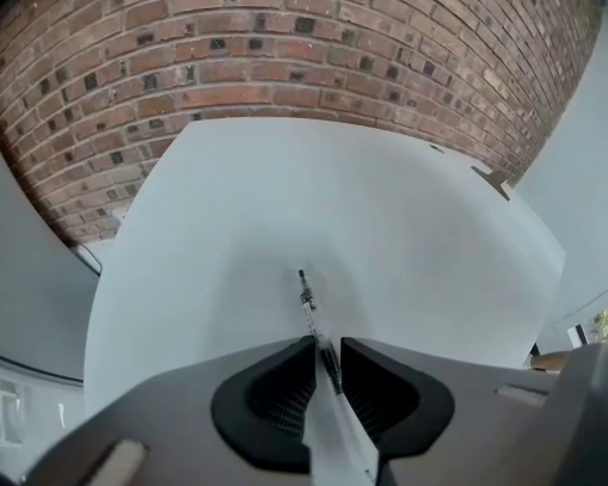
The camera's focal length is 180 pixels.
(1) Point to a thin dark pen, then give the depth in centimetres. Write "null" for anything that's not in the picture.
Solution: (306, 296), 14 cm
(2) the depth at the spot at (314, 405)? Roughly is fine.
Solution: Around 9 cm.
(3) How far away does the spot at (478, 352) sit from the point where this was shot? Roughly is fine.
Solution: It's roughly 11 cm from the lens.
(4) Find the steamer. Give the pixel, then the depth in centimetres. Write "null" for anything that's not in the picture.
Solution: null
